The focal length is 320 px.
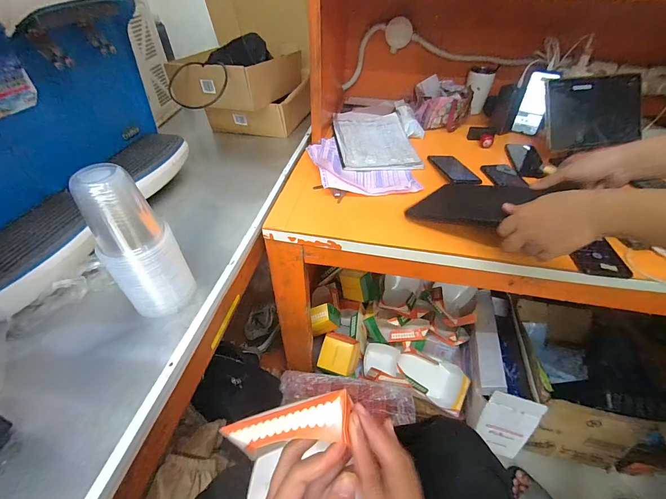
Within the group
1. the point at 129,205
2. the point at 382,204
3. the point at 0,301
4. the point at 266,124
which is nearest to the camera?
the point at 129,205

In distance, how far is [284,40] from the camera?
0.96 metres

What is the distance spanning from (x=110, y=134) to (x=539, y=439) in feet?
4.38

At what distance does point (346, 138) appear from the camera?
902 mm

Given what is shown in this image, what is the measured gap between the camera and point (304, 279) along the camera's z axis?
69.8cm

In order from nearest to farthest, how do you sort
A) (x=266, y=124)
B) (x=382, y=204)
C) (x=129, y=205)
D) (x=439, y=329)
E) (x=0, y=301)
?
(x=129, y=205), (x=0, y=301), (x=382, y=204), (x=266, y=124), (x=439, y=329)

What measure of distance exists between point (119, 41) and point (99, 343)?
57.4 centimetres

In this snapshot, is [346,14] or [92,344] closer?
[92,344]

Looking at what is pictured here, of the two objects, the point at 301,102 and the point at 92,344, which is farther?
the point at 301,102

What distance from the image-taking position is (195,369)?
0.47 meters

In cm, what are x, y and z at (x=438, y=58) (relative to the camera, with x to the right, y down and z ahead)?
(34.3, -62.3, 103.7)

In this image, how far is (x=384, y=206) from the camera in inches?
26.33

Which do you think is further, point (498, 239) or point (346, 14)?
point (346, 14)

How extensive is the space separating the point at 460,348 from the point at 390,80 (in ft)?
3.21

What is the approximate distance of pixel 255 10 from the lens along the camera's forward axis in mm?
926

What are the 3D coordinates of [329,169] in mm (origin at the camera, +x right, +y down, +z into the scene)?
(-7, -179, 709)

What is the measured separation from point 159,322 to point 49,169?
0.37 metres

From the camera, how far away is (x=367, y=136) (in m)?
0.92

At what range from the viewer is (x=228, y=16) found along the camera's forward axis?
0.96 m

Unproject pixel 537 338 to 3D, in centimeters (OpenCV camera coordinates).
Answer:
(68.5, 29.7, 106.2)

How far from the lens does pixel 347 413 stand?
0.23 metres

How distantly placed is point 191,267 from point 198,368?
0.16 m

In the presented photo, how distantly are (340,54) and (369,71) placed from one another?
0.12m
